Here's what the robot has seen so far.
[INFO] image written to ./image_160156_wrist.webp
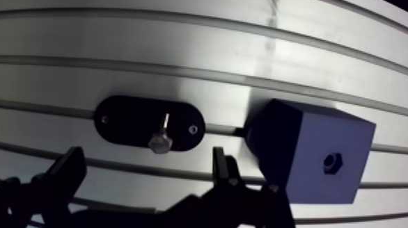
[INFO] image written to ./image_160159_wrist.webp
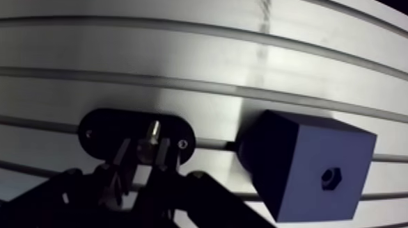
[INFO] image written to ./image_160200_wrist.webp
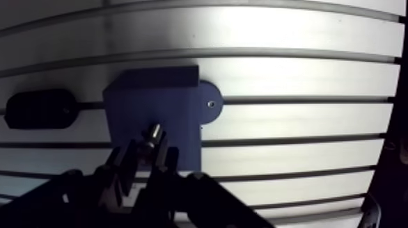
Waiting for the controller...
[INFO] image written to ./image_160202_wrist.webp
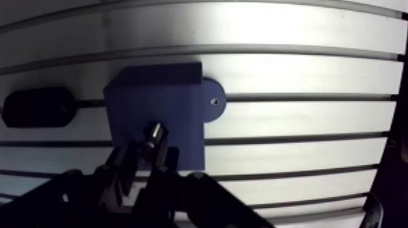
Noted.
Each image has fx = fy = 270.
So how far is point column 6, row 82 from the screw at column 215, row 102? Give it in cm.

They're about 25.1 centimeters apart.

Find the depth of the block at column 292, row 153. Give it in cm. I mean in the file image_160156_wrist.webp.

Estimated at 19.4 centimeters.

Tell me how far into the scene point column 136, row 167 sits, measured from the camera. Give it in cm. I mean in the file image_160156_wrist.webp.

Close to 26.3 centimeters.

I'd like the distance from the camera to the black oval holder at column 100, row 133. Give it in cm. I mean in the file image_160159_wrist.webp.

21.6 centimeters or so.

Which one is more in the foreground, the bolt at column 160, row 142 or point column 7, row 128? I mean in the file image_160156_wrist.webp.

The closer one is the bolt at column 160, row 142.

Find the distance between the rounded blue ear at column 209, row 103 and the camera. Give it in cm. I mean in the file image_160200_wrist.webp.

It's 26.4 centimeters away.

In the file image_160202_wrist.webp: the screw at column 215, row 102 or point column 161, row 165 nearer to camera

Point column 161, row 165 is nearer the lens.

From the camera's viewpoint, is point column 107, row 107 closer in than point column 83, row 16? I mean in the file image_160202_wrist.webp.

Yes.

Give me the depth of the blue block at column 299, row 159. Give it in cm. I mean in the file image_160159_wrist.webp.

Its depth is about 17.3 centimeters.

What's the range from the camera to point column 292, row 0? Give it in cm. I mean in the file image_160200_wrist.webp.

I'd say 23.8 centimeters.

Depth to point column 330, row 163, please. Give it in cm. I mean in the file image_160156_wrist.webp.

20.1 centimeters.

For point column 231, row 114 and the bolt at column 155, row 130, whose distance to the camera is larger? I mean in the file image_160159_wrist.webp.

That would be point column 231, row 114.

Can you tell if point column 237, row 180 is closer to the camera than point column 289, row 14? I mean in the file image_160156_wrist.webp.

Yes.

